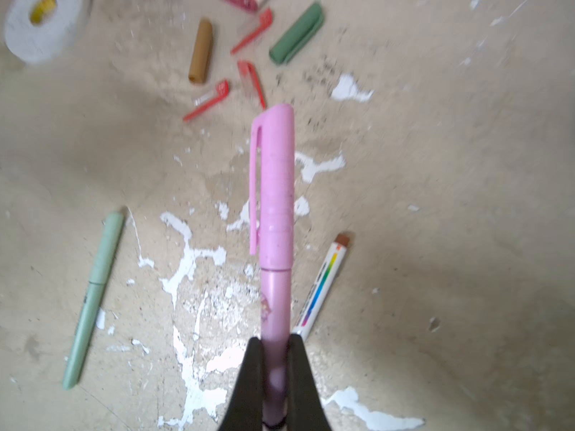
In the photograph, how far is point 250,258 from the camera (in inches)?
7.30

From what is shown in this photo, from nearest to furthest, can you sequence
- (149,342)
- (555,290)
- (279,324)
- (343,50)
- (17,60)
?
(279,324), (555,290), (149,342), (343,50), (17,60)

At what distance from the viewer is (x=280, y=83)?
0.691 ft

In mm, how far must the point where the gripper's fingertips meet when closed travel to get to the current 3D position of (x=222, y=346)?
99

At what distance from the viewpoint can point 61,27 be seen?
26.1 cm

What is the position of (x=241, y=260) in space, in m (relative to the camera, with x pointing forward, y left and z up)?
(0.186, 0.036, -0.033)

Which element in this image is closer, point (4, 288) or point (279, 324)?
point (279, 324)

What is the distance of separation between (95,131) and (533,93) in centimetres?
37.0

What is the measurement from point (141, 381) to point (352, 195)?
0.209 meters

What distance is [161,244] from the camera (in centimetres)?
19.9

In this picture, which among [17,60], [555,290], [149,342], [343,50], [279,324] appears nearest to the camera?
[279,324]

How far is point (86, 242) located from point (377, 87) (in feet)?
0.930

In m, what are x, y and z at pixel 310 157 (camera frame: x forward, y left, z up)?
(0.194, -0.017, 0.042)

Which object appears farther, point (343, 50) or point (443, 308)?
point (343, 50)

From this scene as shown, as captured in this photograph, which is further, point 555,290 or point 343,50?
point 343,50

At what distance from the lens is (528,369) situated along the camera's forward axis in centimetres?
15.0

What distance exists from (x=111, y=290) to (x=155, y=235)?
0.058m

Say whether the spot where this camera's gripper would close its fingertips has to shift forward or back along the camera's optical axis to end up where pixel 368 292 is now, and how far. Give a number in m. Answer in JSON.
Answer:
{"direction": "forward", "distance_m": 0.074}

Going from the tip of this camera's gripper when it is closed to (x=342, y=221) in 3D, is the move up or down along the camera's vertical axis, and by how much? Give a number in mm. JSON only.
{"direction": "up", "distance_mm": 46}

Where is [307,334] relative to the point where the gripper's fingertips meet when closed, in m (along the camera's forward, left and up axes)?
(0.068, -0.020, -0.024)

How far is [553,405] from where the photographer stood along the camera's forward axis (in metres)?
0.145

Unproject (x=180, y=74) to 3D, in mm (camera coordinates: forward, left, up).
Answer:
(231, 107, 130)

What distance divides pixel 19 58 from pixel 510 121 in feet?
1.678

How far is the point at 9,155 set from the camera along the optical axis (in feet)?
0.814

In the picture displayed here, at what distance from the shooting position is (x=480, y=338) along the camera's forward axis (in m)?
0.156

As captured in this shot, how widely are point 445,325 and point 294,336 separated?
0.118 m

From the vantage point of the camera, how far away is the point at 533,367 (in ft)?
0.491
